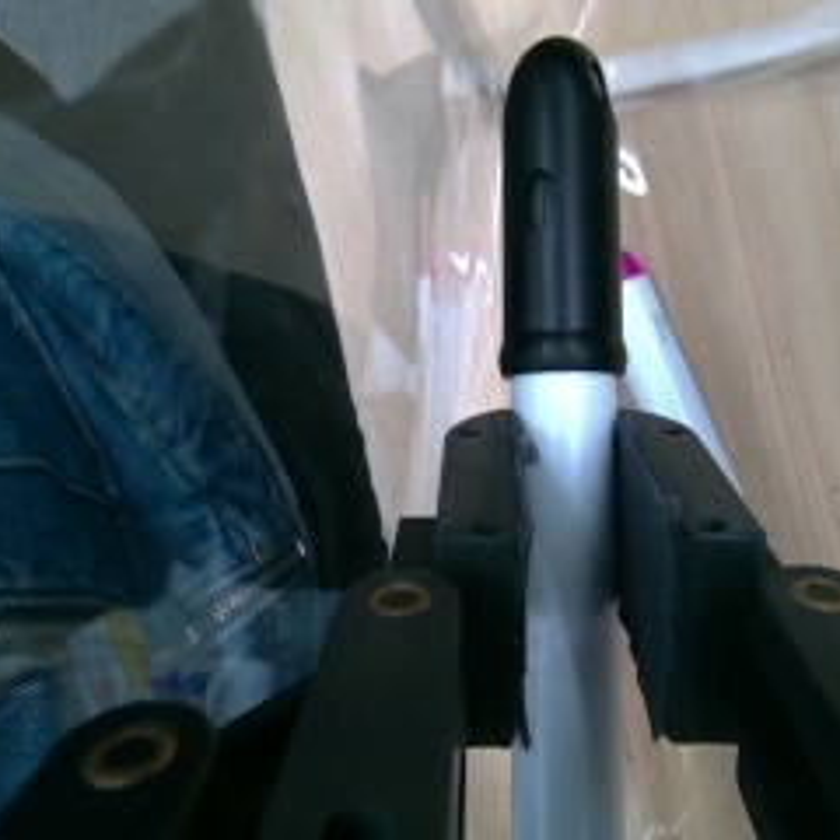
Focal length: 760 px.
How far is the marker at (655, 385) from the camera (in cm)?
19.0
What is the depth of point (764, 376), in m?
0.193
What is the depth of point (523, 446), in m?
0.102
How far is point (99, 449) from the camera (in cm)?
25.6
